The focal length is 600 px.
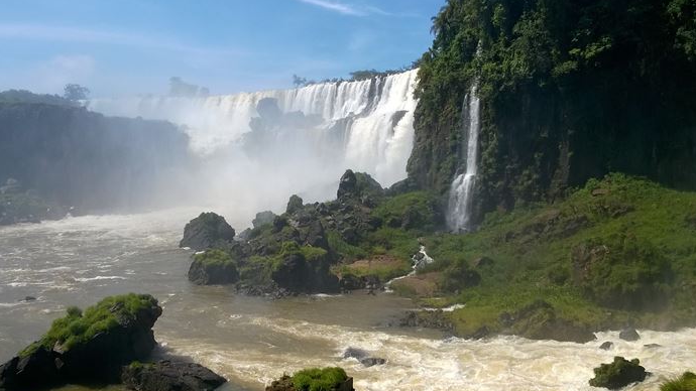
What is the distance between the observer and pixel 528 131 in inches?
1470

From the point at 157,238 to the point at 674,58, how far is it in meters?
41.1

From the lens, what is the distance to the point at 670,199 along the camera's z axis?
2913 centimetres

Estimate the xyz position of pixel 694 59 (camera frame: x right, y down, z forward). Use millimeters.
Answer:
(17194, -6737, 29942)

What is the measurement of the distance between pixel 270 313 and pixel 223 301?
3.92 m

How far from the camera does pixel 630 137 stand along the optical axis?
32.8 m

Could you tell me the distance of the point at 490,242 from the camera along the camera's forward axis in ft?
113

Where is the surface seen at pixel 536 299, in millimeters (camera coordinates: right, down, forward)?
(7633, 4236, 24449)

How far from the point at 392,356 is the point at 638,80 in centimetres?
2144

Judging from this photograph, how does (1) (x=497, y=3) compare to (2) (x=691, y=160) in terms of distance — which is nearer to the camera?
(2) (x=691, y=160)

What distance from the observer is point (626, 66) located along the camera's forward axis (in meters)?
33.0

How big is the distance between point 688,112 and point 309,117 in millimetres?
48464

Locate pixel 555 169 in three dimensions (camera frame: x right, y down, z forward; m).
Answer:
(12.27, -1.53, 35.63)

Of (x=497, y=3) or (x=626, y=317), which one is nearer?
(x=626, y=317)

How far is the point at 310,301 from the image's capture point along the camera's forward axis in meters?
30.7

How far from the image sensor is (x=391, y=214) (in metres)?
41.6

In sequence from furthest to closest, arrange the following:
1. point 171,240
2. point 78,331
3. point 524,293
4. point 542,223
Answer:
point 171,240 → point 542,223 → point 524,293 → point 78,331

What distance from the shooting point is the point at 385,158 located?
5630 centimetres

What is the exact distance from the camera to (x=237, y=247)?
39.4m

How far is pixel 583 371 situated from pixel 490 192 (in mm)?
21194

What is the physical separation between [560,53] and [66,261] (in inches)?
1410

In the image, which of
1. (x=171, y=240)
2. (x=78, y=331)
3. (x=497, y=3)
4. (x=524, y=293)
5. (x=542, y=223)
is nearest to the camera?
(x=78, y=331)

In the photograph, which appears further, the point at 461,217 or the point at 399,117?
the point at 399,117
